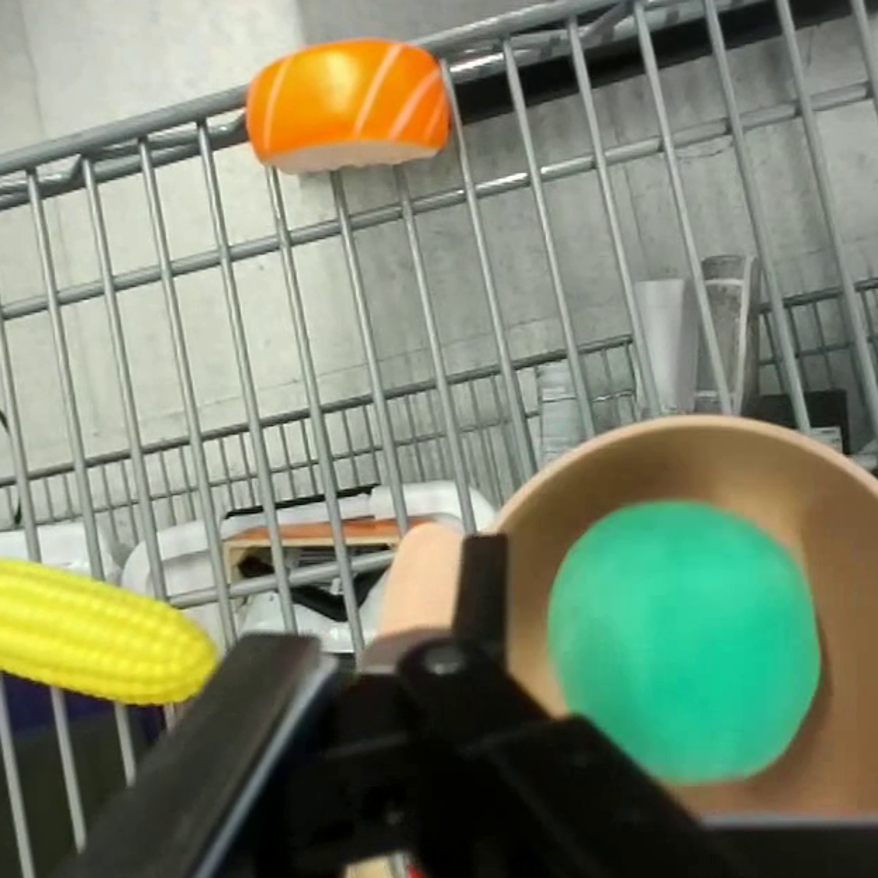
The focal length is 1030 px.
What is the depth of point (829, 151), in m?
1.010
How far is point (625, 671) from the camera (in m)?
0.228
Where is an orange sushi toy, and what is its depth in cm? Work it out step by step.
Pixel: (351, 103)
Endpoints: (244, 116), (451, 94)
Size in the image = sqrt((451 - 244)^2 + (116 - 94)^2) = 208 px
True size: about 5.9 cm
Depth = focal length * true size / size in the image = 1030 * 5.9 / 208 = 29.2 cm
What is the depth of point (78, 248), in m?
1.148
